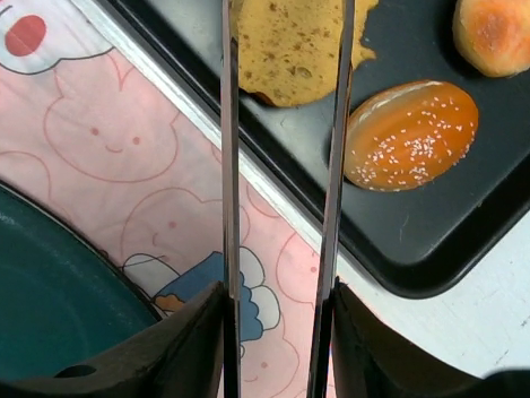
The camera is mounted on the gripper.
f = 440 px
**Operator question: is the black tray near <467, 236> on the right of the gripper? Return a boolean.**
True

**Relative to my fingertips, how far to the side is the bread slice near <297, 32>?**
Right by 0.5 cm.

**From this vantage point, how far off is the bread slice near <297, 32>?**
Approximately 22.1 cm.

**What is the projected distance from the fingertips to the black tray near <467, 236> along the approach direction?**
Approximately 10.0 cm.

